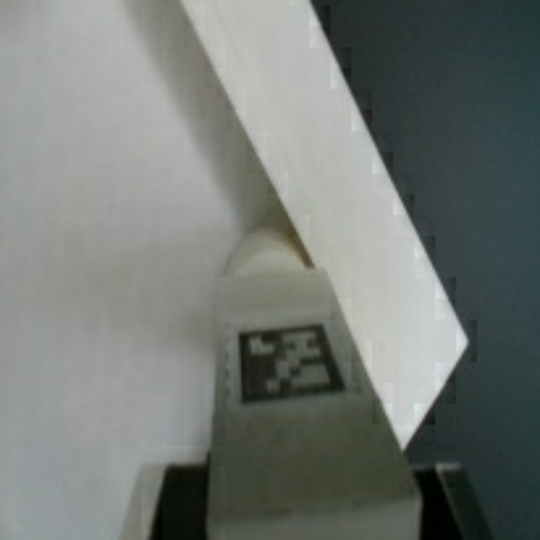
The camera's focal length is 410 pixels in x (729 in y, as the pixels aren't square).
(1) In this photo, does pixel [467, 93] lie less than 6 cm from the point the shot was taken from?
1) Yes 2) No
Solution: 2) No
(2) Give me the range from the camera to pixel [420, 289].
1) 12.9 cm 2) 8.4 cm
Solution: 1) 12.9 cm
(3) Along the viewing direction, how far away is pixel [148, 373]?
1) 27.5 cm 2) 15.2 cm
Solution: 2) 15.2 cm
(4) Compare pixel [171, 273] with pixel [389, 273]: which one is closer to the camera?
1) pixel [389, 273] 2) pixel [171, 273]
Solution: 1) pixel [389, 273]
(5) What's the distance from my viewpoint to pixel [360, 35]?
1) 14.6 cm 2) 20.5 cm
Solution: 1) 14.6 cm
(6) please estimate depth for pixel [61, 496]
1) 15.6 cm 2) 7.3 cm 3) 22.8 cm 4) 10.6 cm
Solution: 1) 15.6 cm
